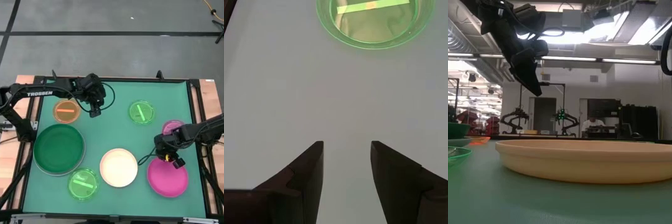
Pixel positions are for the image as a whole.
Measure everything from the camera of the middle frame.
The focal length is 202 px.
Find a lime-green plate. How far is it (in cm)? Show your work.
Pixel: (374, 22)
Edges: (322, 24), (425, 24)
Size in the image = 425 - 322 = 103 px
Actual size ≈ 13.5 cm
Depth = focal length * actual size / size in the image = 202 * 13.5 / 103 = 26.5 cm
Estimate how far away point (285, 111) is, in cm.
25.2
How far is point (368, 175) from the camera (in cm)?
22.5
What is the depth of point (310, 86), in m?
0.26
